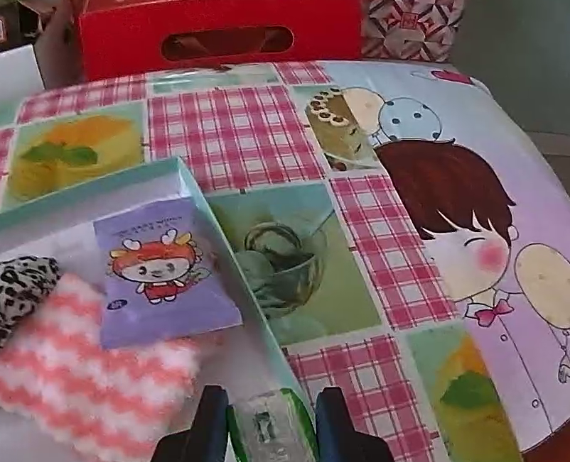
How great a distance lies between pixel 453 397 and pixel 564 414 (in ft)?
0.243

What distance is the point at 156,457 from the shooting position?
0.270ft

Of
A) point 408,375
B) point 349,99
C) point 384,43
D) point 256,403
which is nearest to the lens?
point 256,403

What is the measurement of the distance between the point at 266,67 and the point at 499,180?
0.779 ft

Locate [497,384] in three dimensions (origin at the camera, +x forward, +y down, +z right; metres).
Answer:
(0.212, 0.082, 0.120)

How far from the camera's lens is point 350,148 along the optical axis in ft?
1.098

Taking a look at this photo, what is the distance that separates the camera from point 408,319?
0.788 feet

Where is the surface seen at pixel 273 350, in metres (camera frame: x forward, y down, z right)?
(0.195, 0.055, -0.005)

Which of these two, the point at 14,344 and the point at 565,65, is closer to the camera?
the point at 14,344

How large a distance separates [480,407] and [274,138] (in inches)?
9.41

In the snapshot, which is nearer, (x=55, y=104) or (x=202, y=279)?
(x=202, y=279)

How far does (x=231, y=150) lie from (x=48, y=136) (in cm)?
15.7

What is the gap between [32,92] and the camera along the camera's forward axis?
0.403 m

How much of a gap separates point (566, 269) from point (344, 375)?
7.35 inches

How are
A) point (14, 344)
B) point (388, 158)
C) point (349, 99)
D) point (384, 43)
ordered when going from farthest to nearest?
point (384, 43) → point (349, 99) → point (388, 158) → point (14, 344)

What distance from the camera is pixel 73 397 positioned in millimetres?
167

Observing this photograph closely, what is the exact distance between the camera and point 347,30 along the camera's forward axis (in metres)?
0.497

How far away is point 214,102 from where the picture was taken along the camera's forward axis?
0.357 metres

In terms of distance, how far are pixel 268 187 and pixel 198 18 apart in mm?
270

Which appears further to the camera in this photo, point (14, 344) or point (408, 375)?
point (408, 375)

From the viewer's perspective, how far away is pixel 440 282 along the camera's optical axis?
0.260 m

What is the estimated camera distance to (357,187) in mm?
309

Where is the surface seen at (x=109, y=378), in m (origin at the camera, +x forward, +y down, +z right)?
(0.174, 0.064, -0.078)
